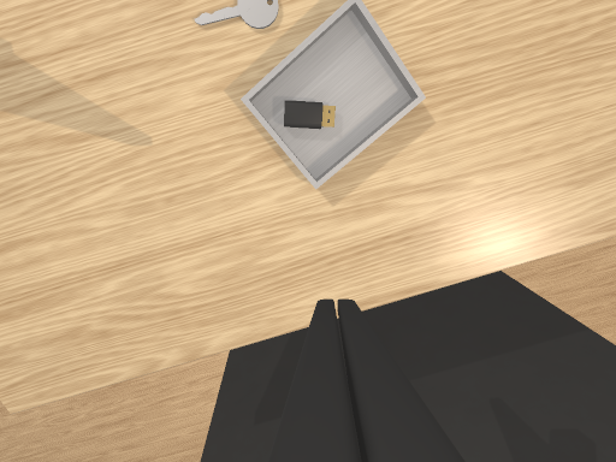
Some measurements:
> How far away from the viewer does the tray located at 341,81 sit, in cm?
23
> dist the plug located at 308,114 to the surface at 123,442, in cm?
148
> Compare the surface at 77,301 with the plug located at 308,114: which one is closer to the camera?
plug located at 308,114
